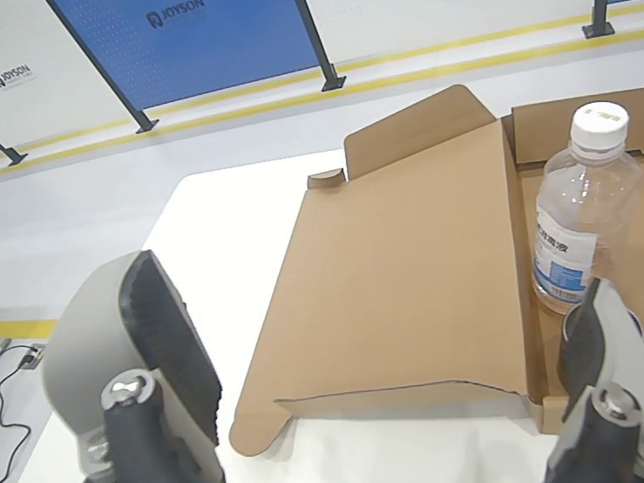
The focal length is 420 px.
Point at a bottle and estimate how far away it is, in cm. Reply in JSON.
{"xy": [590, 186], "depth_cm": 25.3}
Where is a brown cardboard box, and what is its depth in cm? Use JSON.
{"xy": [404, 297], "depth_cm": 37.2}
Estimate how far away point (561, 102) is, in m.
0.43
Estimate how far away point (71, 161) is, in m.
2.86
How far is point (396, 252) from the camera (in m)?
0.41
